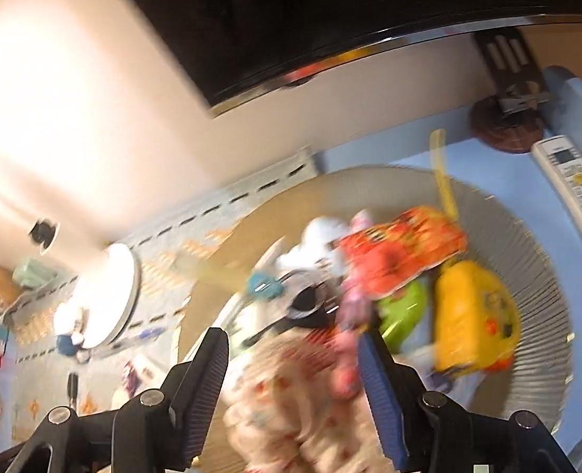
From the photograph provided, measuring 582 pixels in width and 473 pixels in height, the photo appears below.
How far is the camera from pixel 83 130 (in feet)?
0.991

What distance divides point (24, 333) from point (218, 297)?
589 millimetres

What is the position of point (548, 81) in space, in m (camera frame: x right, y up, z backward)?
(0.258, 0.162, -0.222)

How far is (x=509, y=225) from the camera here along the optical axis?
0.181 meters

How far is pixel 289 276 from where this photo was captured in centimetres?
20.4

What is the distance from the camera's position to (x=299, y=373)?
0.501 ft

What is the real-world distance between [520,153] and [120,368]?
522mm

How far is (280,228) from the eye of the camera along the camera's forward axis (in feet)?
0.879

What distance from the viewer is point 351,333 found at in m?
0.175

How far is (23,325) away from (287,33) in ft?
2.352

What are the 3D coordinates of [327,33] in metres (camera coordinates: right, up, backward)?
(0.021, 0.120, -0.164)

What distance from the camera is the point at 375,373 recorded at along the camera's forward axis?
8.7 centimetres

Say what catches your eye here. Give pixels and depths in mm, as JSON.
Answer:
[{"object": "orange snack bag", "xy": [398, 246], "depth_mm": 186}, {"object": "basket", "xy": [534, 262], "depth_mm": 164}]

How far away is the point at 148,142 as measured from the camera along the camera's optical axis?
1.105 feet

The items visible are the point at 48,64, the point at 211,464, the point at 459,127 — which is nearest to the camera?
the point at 211,464

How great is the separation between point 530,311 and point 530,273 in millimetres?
25

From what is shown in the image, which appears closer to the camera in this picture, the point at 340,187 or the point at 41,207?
the point at 340,187

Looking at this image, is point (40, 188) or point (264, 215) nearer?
point (264, 215)
